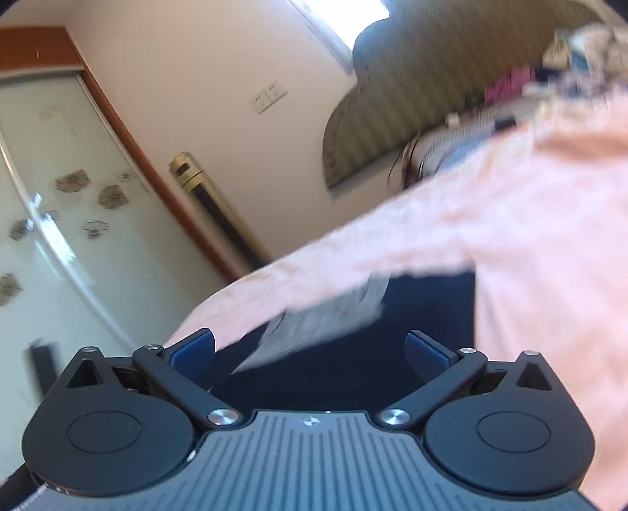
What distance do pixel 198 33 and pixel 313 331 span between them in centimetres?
152.3

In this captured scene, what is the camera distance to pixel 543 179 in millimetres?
276

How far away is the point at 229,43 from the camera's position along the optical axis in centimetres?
107.3

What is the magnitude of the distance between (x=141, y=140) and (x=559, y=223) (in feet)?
5.782

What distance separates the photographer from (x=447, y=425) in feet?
0.163

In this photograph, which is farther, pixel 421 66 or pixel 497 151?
pixel 421 66

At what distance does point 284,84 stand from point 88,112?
3.780 ft

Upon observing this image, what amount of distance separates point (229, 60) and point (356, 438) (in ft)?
4.944

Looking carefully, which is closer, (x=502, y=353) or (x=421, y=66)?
(x=502, y=353)

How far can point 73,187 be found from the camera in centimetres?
95.7

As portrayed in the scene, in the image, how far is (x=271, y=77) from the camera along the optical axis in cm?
113.2

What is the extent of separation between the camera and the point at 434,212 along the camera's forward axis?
16.53 inches

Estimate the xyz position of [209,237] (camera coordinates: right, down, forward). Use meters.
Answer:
(-0.566, -0.137, 1.566)

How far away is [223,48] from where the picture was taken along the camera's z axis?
1086 mm

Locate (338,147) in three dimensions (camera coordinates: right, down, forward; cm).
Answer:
(12.3, -49.8, 120.8)

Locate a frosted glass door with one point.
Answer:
(47,219)

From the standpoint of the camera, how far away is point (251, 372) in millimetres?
346

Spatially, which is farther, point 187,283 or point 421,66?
point 187,283
